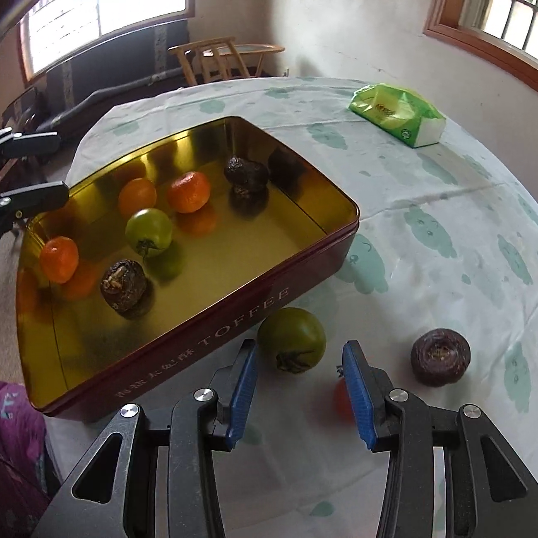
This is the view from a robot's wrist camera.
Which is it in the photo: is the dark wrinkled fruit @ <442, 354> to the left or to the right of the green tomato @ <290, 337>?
Right
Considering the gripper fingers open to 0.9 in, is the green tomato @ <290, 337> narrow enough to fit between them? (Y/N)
N
